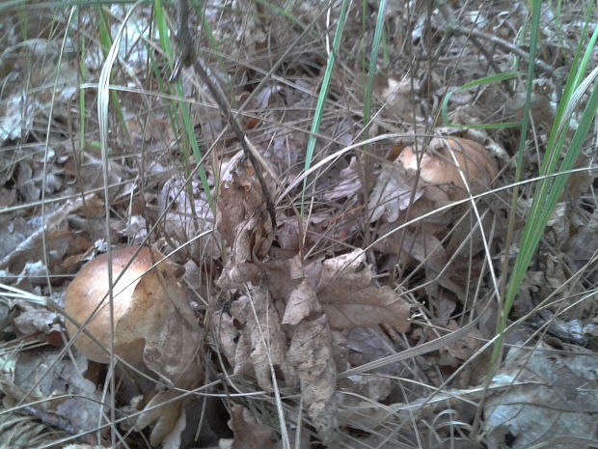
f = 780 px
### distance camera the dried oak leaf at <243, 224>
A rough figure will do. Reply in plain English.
51 centimetres, roughly.

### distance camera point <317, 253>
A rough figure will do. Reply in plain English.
63 centimetres, roughly.

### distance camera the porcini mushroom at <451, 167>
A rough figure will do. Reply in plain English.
64 centimetres, roughly.

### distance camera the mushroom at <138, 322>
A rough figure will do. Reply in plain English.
53 centimetres, roughly.

